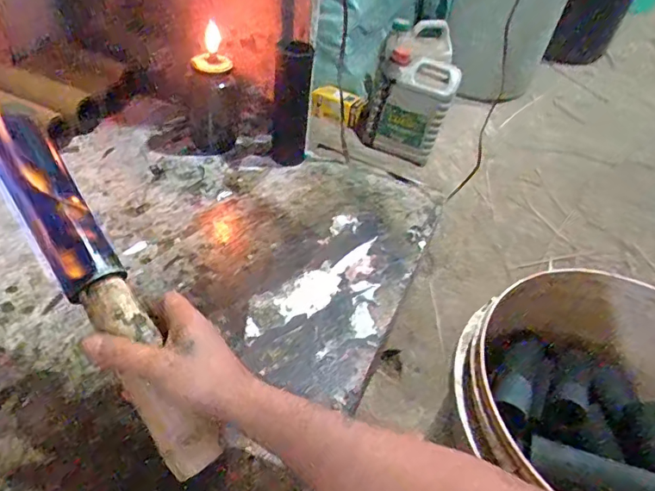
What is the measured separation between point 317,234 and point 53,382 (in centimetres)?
34.8

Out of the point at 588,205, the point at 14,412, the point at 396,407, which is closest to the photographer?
the point at 14,412

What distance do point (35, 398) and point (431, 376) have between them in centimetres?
84.4

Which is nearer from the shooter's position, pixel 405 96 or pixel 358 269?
pixel 358 269

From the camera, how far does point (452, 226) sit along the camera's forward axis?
1.26 meters

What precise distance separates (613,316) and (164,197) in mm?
670

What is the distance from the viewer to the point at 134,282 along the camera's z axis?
0.58 meters

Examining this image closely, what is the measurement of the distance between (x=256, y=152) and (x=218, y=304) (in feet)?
1.08

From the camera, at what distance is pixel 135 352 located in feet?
1.29

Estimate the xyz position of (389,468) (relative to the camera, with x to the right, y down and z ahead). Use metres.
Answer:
(0.047, 0.168, 0.378)

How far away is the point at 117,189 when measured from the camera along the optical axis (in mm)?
699

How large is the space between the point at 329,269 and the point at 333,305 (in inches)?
2.40

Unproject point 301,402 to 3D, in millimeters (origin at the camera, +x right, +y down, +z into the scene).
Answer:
(-21, 124, 395)

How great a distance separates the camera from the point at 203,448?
1.308 feet

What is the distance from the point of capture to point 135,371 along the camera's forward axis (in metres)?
0.39

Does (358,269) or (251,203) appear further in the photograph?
(251,203)

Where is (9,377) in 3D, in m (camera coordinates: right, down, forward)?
(-0.306, 0.127, 0.482)

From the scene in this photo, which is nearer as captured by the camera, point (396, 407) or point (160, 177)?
point (160, 177)

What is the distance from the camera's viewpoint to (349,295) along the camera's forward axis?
60.1cm

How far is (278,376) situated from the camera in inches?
20.10

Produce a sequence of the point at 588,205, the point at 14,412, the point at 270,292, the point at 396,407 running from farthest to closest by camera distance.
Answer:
1. the point at 588,205
2. the point at 396,407
3. the point at 270,292
4. the point at 14,412

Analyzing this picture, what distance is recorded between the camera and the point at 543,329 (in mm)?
746

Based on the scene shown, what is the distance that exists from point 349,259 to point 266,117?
288 millimetres
